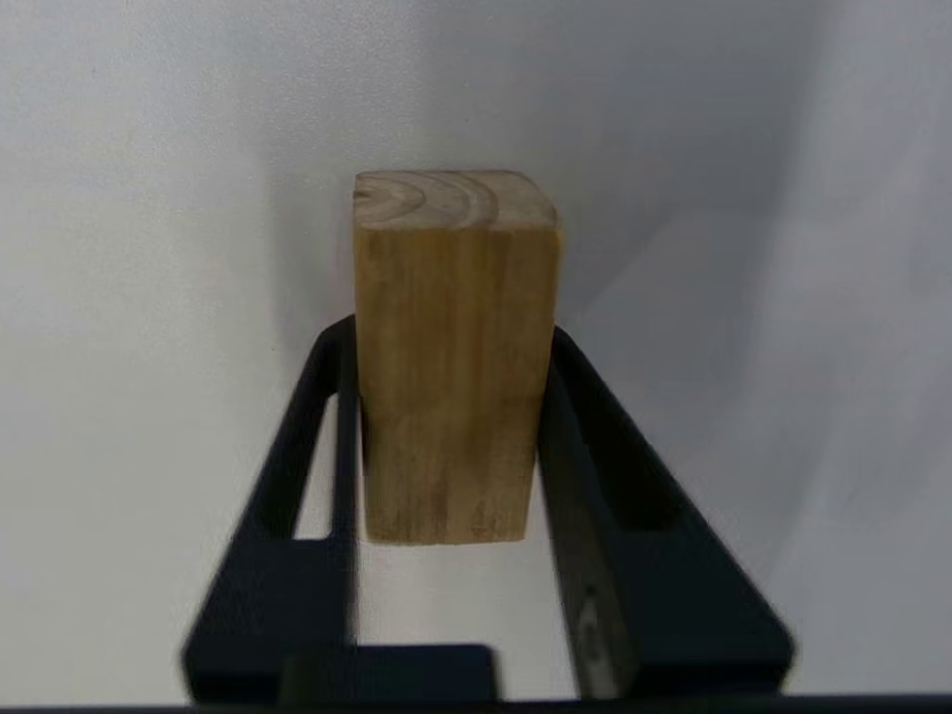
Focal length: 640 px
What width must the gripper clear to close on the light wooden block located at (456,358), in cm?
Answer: 2.8 cm or so.
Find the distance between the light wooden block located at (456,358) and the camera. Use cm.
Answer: The camera is 9.3 cm from the light wooden block located at (456,358).
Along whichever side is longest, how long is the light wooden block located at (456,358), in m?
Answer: My estimate is 0.063 m.
